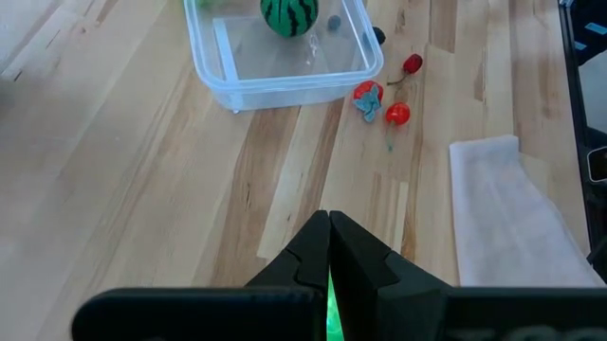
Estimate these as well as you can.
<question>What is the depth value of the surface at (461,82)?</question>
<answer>39.1 cm, roughly.</answer>
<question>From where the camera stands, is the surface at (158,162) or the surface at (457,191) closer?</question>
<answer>The surface at (158,162) is nearer the lens.</answer>
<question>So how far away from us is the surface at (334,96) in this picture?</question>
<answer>Approximately 32.6 cm.</answer>
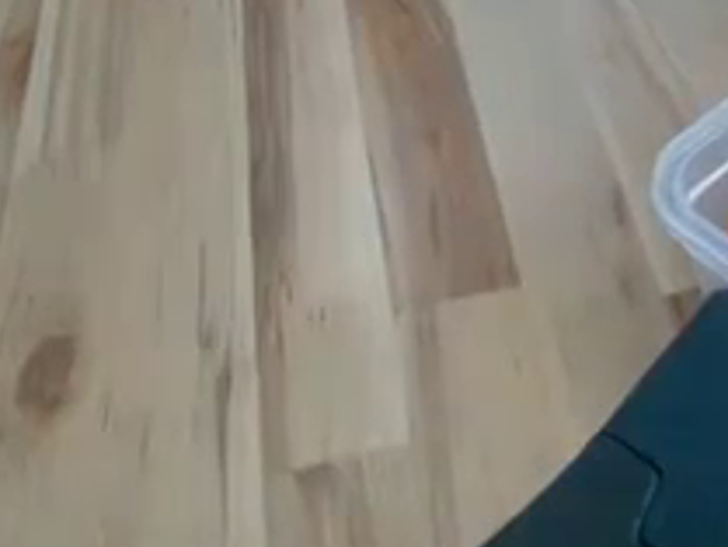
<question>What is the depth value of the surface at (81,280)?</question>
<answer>42.9 cm, roughly.</answer>
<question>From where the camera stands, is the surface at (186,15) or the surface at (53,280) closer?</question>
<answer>The surface at (53,280) is nearer the lens.</answer>
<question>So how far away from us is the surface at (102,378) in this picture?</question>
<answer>Approximately 39.8 cm.</answer>
